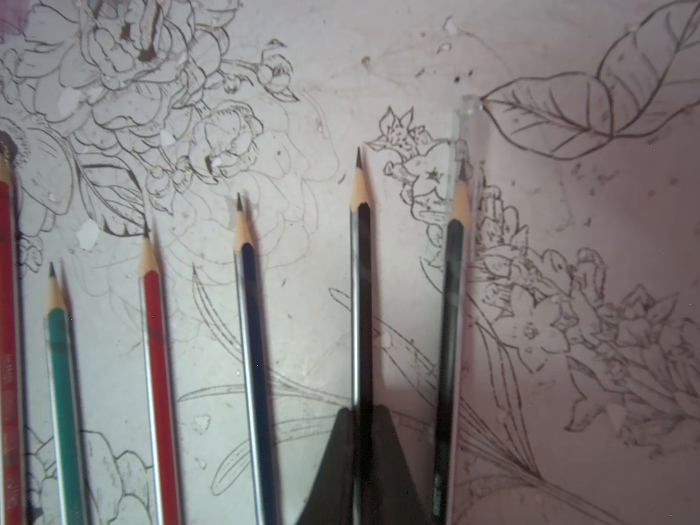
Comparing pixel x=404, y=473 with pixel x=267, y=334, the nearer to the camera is pixel x=404, y=473.
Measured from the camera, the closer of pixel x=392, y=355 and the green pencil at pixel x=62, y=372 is pixel x=392, y=355.
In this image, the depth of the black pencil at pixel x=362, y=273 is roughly ten centimetres.
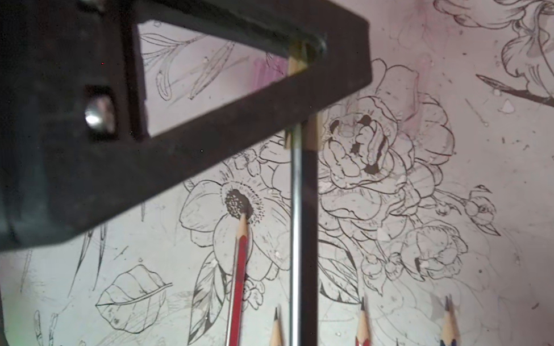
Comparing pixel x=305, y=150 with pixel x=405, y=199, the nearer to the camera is pixel x=305, y=150.
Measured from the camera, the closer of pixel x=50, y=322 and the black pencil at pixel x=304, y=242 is the black pencil at pixel x=304, y=242.
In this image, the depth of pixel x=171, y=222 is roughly twenty-six centimetres.
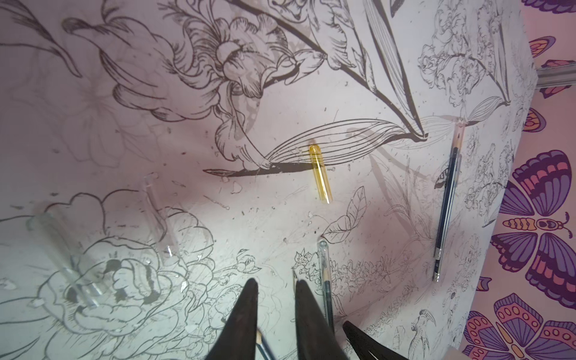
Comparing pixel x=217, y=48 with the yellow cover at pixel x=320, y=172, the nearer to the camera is pixel x=217, y=48.
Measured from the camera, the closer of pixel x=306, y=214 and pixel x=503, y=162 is pixel x=306, y=214.
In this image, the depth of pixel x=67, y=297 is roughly ten centimetres.
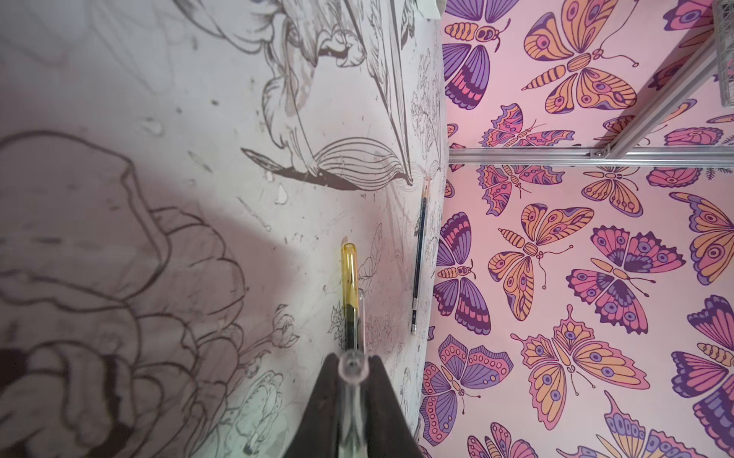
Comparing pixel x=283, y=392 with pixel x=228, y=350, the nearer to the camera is pixel x=228, y=350.
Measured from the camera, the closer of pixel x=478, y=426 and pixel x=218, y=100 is pixel x=218, y=100.
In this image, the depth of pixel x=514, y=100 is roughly fifty-nine centimetres.
